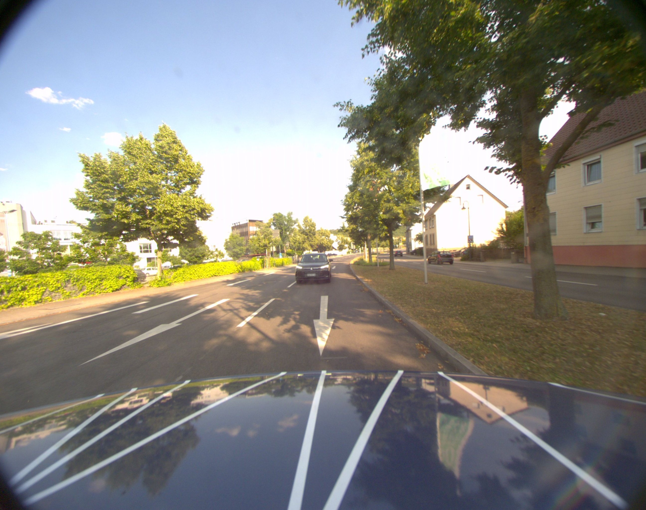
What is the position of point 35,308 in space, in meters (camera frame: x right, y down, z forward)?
(-10.38, 1.85, 8.15)

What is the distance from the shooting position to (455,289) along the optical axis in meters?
8.35

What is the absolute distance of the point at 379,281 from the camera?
1156 cm

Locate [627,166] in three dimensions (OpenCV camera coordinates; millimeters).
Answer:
(15991, -4783, 11973)

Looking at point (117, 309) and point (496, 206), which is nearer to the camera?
point (117, 309)

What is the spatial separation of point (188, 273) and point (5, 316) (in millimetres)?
8003

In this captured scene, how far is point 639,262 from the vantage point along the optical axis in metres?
11.7

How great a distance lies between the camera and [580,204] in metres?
14.2

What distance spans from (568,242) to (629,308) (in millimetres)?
12853

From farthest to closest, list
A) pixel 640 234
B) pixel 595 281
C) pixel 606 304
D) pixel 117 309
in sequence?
pixel 640 234 > pixel 595 281 > pixel 117 309 > pixel 606 304

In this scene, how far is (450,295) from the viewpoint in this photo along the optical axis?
24.3ft

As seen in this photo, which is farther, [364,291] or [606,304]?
[364,291]

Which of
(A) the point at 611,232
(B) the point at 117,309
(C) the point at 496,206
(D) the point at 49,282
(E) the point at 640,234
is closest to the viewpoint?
(B) the point at 117,309

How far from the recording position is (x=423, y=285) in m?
9.92

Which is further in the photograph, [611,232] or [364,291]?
[611,232]

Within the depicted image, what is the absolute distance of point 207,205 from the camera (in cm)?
1291

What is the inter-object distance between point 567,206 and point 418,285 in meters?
13.8

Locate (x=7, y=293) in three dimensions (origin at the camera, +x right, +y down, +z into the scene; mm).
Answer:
(-10795, 1241, 7719)

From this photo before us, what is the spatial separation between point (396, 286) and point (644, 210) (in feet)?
45.8

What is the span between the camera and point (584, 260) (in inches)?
557

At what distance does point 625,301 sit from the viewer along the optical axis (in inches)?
254

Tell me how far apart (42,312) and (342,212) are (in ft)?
46.8

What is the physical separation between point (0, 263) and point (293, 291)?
37371 mm
